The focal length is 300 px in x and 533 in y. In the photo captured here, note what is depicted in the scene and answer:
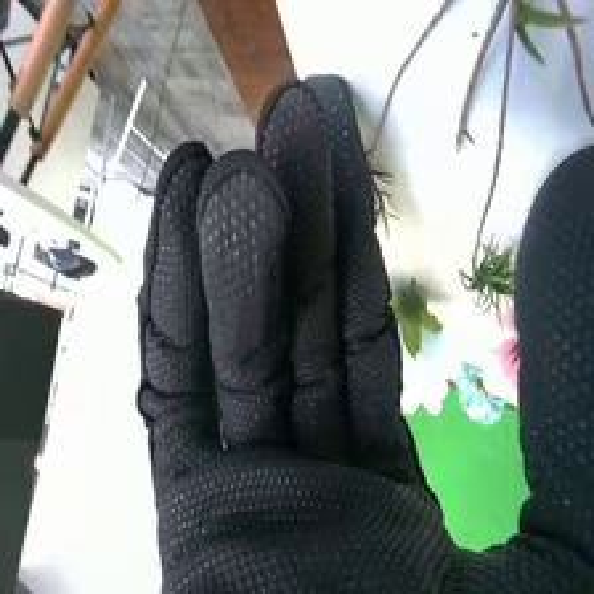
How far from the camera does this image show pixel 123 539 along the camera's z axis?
2.64 meters

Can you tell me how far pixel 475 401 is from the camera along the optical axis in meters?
0.29
